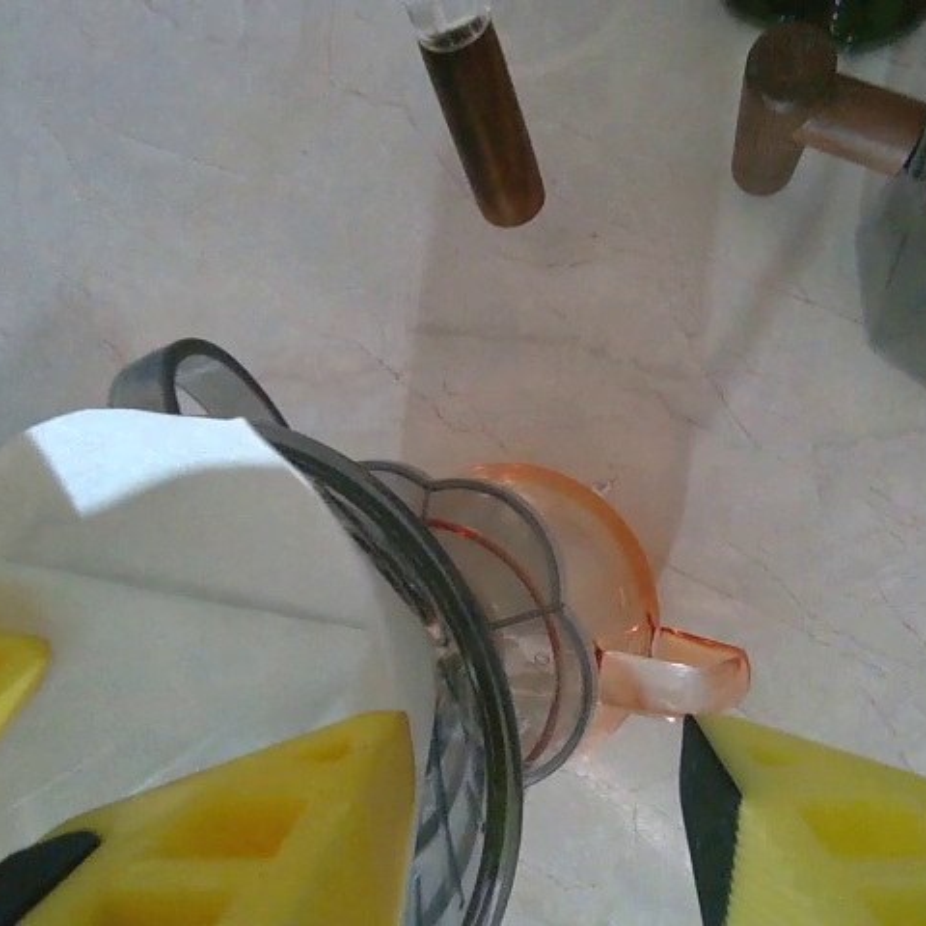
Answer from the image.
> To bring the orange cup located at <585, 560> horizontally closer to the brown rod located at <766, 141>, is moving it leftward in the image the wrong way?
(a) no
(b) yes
b
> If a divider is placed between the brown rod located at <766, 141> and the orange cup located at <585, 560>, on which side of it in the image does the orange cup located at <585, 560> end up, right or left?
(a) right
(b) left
b
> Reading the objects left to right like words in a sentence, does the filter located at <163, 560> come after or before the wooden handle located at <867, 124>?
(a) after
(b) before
b
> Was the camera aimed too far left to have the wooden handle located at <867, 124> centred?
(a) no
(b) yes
b
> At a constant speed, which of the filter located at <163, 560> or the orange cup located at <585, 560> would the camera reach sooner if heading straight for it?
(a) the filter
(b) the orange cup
a
